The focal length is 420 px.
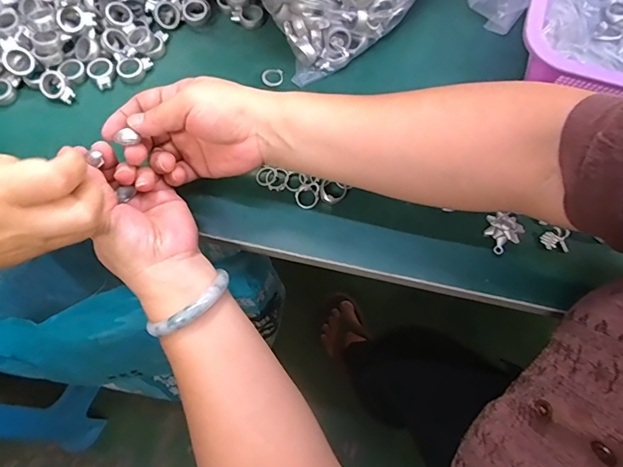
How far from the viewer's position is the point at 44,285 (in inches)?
20.94

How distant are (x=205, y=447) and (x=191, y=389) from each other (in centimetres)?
3.9

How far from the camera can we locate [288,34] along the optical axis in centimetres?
41.5

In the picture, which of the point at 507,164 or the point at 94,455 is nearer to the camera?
the point at 507,164

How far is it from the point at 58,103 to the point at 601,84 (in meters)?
0.481

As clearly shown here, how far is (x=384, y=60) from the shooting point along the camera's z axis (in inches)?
17.29

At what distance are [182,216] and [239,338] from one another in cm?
10.3

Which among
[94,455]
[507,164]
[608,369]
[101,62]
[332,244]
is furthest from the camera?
[94,455]

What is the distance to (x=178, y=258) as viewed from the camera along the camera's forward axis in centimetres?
30.4

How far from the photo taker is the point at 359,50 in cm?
42.3

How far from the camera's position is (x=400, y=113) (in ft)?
0.970

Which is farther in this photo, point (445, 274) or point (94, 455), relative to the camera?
point (94, 455)

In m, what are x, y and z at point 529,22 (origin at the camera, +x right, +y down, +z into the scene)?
(0.176, -0.170, 0.341)

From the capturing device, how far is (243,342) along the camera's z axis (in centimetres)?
30.6

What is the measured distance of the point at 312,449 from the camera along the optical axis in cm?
30.0

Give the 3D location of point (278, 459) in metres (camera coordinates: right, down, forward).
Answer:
(-0.022, 0.149, 0.279)

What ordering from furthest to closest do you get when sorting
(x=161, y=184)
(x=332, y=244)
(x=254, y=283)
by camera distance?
(x=254, y=283) > (x=332, y=244) > (x=161, y=184)

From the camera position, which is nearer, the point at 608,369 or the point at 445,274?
the point at 608,369

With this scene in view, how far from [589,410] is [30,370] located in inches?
22.69

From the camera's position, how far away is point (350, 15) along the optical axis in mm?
393

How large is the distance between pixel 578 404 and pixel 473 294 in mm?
117

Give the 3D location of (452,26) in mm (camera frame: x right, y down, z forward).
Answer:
(151, -222, 453)

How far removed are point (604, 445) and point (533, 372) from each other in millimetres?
77
